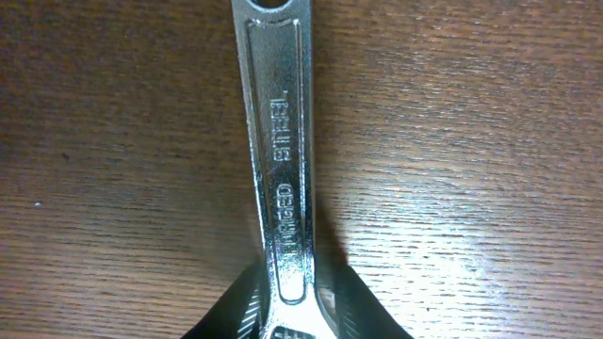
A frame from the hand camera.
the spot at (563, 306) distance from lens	10.1 centimetres
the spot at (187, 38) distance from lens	7.5 centimetres
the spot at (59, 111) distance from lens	8.1 centimetres
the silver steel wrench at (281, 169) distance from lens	8.1 centimetres
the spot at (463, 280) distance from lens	9.7 centimetres
